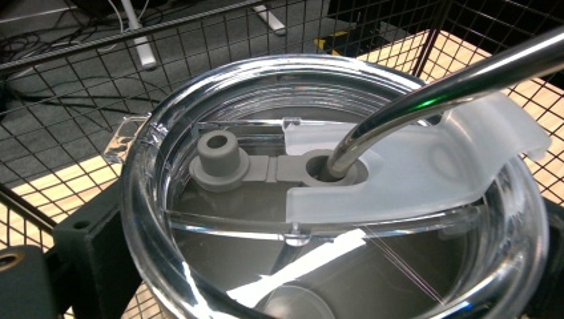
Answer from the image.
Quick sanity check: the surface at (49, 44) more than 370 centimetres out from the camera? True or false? false
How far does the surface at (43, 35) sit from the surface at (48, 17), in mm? Close to 125 millimetres.
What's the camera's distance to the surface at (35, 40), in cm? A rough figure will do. About 164 centimetres from the camera.
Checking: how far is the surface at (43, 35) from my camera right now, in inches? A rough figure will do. Somewhere near 66 inches.
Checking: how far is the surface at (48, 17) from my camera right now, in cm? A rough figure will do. I'd estimate 172 centimetres.
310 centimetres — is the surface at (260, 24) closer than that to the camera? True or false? true
